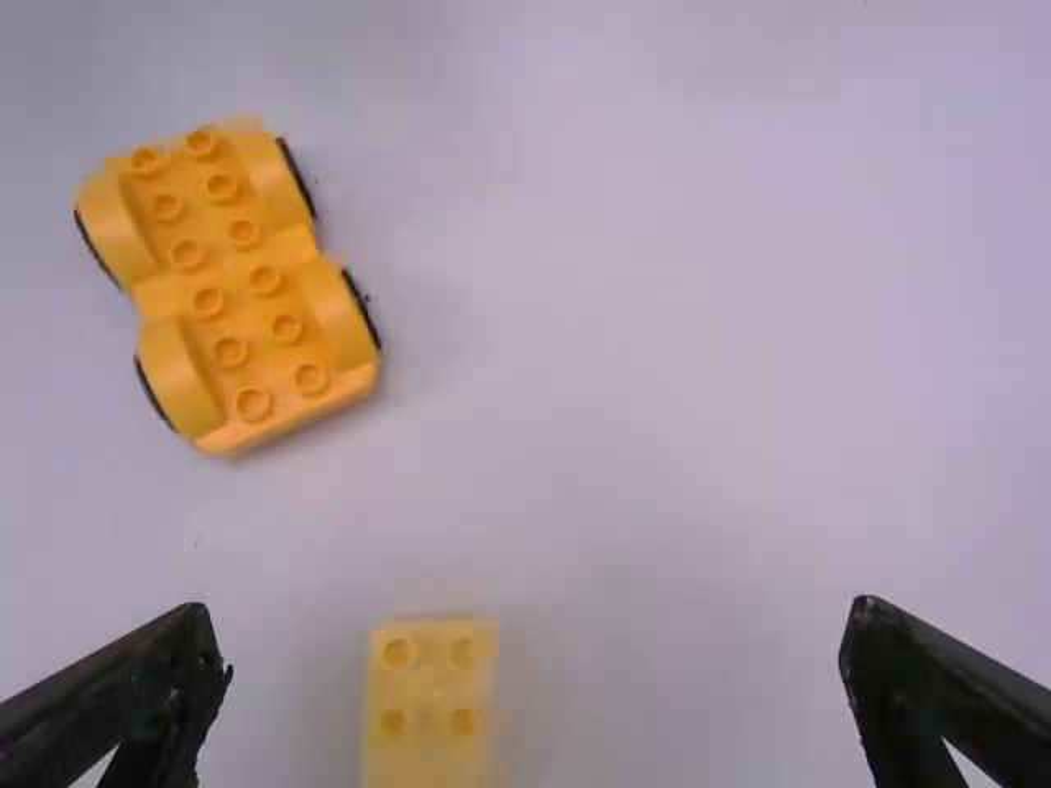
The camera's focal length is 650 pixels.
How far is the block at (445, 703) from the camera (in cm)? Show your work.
Physical size: about 3.0 cm
Endpoints: (367, 703), (491, 703)
Apparent size = 491 - 367 = 124 px
Distance from the camera = focal length * physical size / apparent size = 650 * 3.0 / 124 = 15.7 cm
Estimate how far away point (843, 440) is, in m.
0.213
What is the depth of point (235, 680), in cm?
17.2
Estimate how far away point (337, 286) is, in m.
0.171
